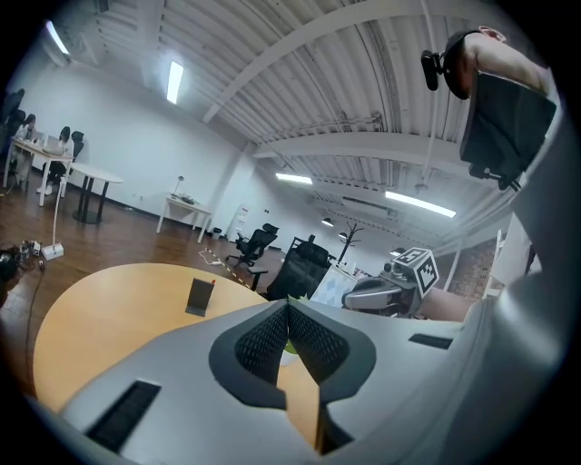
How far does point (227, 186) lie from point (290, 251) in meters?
3.014

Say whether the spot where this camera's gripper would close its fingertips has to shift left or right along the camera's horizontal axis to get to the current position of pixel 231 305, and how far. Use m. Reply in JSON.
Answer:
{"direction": "left", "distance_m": 0.281}

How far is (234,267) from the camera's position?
260.0cm

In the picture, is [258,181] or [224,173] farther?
[258,181]

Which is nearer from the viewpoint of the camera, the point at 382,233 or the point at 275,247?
the point at 382,233

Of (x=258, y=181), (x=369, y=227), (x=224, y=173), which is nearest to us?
(x=224, y=173)

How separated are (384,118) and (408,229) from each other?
167.37 inches

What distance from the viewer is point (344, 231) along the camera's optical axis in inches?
203.47

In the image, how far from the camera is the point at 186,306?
445mm

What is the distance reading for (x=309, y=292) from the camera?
1226 mm

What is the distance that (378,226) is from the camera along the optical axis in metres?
4.609

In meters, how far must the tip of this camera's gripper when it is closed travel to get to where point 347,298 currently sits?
0.154

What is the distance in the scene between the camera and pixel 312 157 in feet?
10.530

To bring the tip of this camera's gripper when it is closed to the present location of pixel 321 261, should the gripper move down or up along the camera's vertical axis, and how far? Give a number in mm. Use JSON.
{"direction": "down", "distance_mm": 277}

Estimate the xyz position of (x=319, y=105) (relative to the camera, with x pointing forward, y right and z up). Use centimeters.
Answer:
(161.7, 49.2, 183.0)

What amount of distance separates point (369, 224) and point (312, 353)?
576.7 centimetres

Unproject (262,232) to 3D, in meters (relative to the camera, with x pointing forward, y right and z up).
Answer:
(2.477, -0.432, -0.082)

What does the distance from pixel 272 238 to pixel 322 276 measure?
5.078ft

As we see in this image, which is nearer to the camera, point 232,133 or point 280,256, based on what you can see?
point 232,133

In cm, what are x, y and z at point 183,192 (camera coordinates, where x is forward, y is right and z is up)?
(295.9, -261.5, 88.4)

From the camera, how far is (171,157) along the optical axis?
2.439 metres

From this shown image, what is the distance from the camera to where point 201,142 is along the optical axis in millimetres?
2795

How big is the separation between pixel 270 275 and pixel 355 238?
382.5 centimetres

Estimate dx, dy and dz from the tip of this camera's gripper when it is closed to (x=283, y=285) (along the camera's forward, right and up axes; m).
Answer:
(1.198, -0.035, -0.531)

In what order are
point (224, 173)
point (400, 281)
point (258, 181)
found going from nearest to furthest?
point (400, 281), point (224, 173), point (258, 181)

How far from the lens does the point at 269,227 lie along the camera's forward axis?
250.8 centimetres

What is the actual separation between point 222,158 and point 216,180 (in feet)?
2.075
